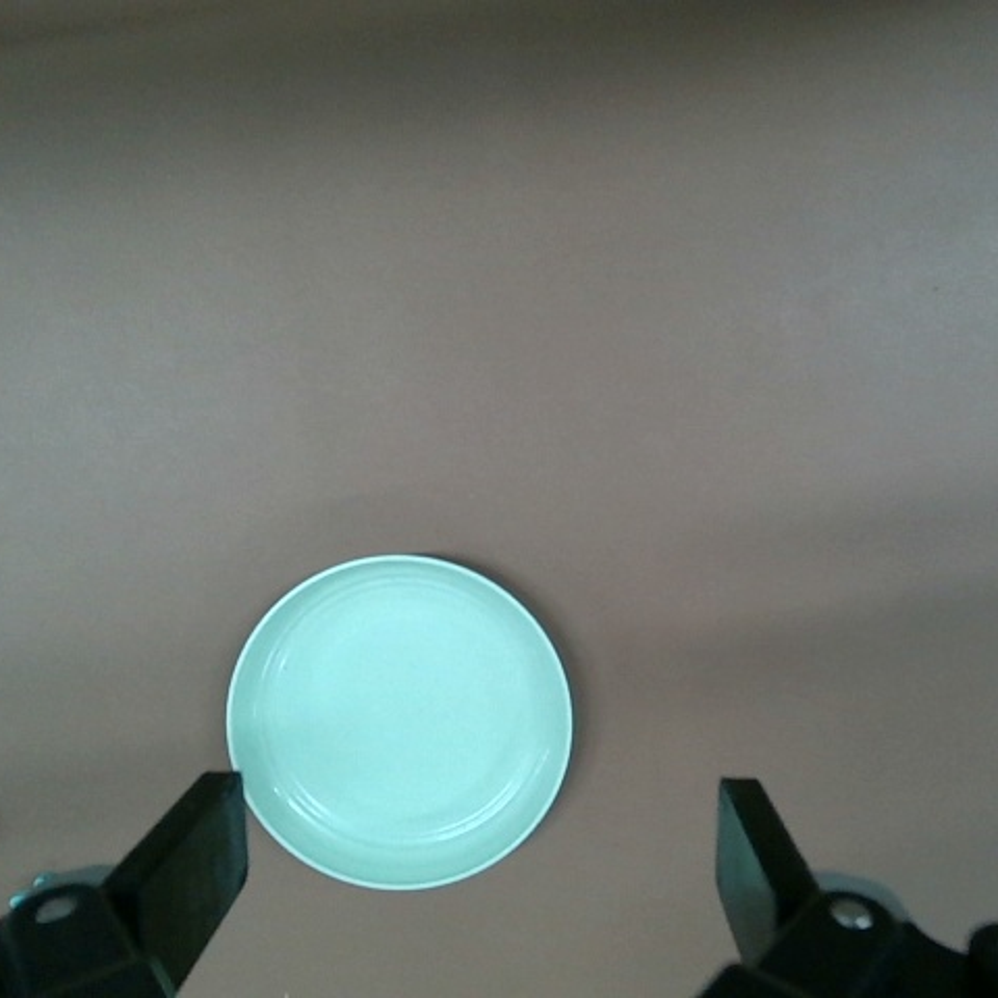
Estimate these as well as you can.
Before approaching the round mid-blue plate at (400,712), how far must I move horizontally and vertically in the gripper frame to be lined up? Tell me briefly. You'd move 71 mm left and 103 mm down.
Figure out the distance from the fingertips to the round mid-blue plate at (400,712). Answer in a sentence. The gap from the gripper tips to the round mid-blue plate at (400,712) is around 336 mm.
